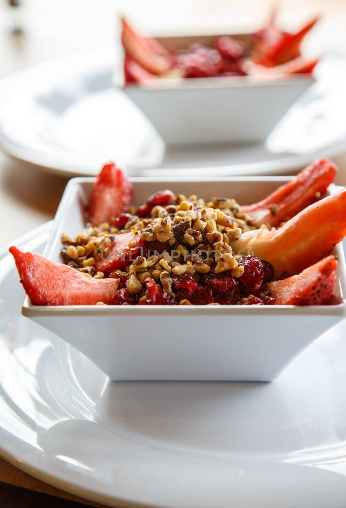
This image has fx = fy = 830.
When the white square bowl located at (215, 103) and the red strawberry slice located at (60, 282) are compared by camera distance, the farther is the white square bowl.
